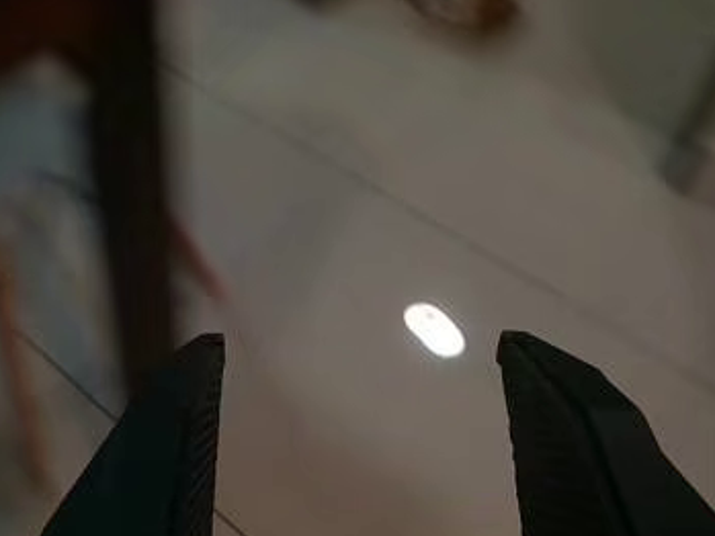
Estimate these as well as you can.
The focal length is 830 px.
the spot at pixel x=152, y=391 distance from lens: 0.087 meters
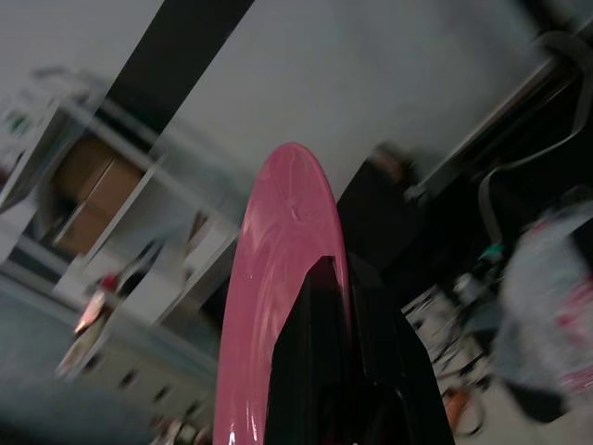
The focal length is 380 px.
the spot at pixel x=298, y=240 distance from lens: 0.170 meters
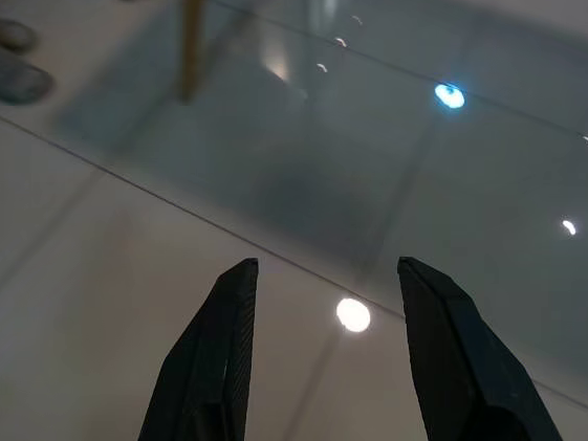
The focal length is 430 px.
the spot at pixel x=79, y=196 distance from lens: 0.823 meters
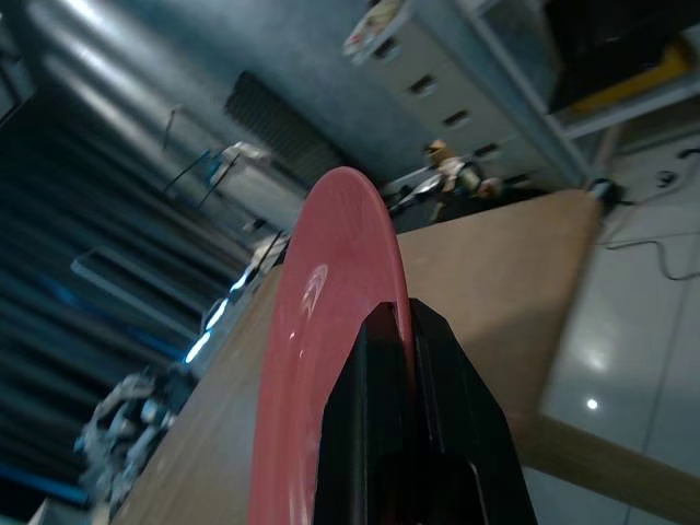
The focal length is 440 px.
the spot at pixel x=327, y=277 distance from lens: 0.203 meters
